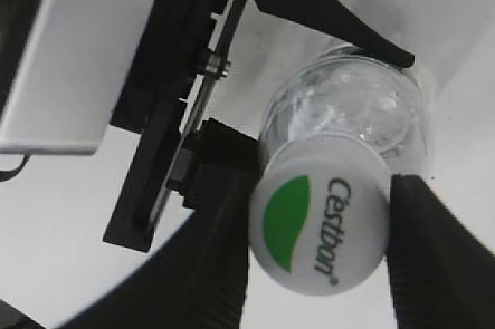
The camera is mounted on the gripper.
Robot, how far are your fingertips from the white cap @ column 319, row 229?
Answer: 0.8 cm
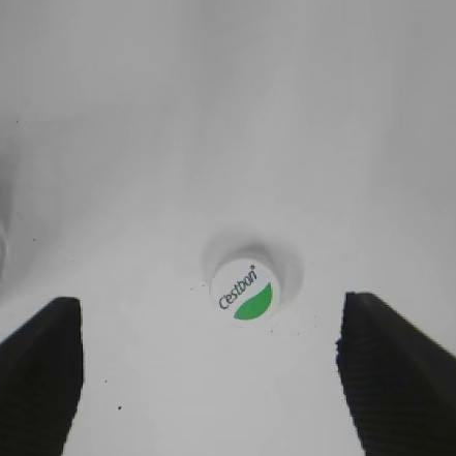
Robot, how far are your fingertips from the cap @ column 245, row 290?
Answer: 8.8 cm
